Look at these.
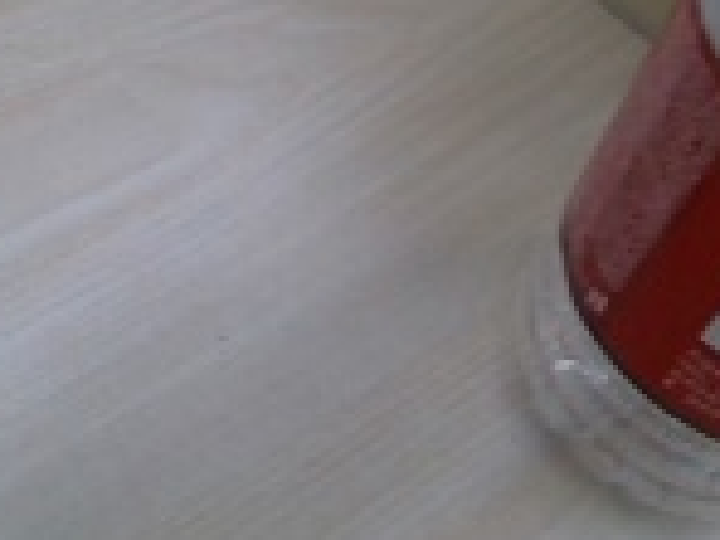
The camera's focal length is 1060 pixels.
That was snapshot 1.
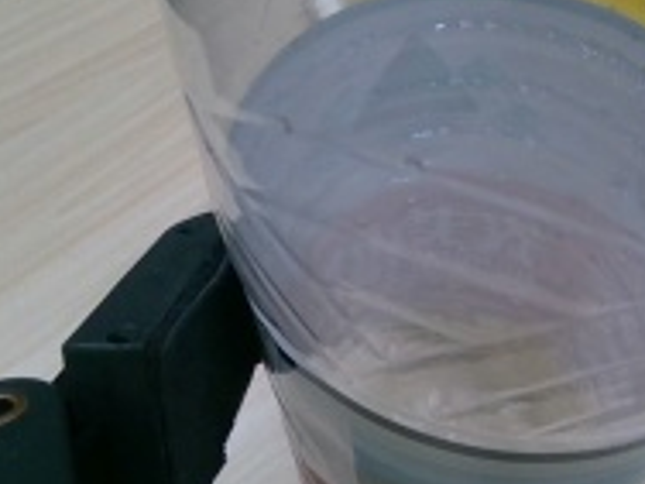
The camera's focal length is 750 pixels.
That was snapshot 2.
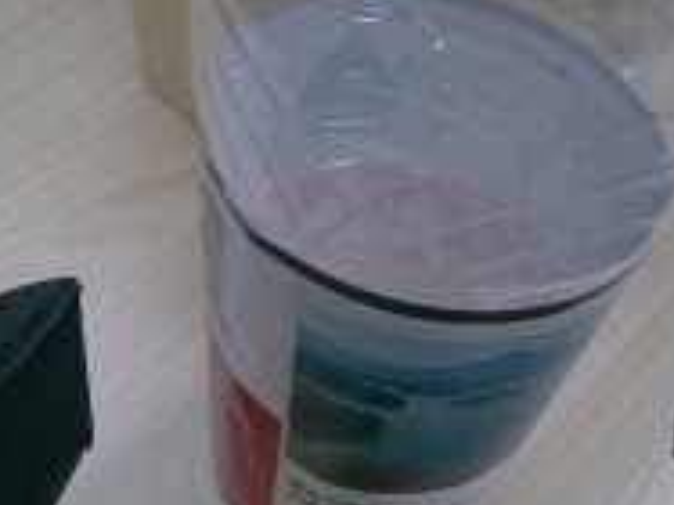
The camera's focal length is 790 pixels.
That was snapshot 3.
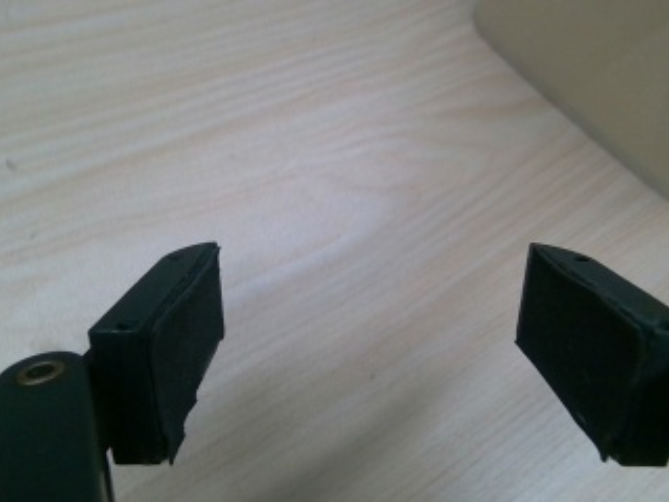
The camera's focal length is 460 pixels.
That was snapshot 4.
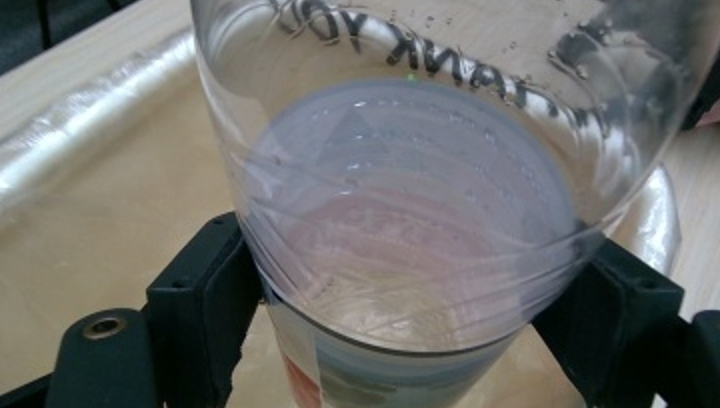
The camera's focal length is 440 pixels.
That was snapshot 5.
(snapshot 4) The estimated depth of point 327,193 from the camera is 153 mm.
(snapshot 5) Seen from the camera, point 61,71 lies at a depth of 361 mm.
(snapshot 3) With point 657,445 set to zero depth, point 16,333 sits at -135 mm.
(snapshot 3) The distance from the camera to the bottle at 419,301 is 87 mm.
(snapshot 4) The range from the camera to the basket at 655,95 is 154 mm.
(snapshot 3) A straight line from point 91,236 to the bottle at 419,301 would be 180 mm long.
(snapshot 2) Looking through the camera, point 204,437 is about 84 mm away.
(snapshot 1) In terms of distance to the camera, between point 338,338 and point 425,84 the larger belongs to point 425,84.
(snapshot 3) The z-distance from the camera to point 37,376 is 83 mm.
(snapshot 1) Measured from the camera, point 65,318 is 197 mm away.
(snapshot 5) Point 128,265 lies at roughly 165 mm from the camera.
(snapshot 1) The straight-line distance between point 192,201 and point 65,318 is 36 mm.
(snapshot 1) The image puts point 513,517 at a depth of 192 mm.
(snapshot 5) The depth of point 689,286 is 262 mm.
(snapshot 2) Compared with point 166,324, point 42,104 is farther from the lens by 340 mm.
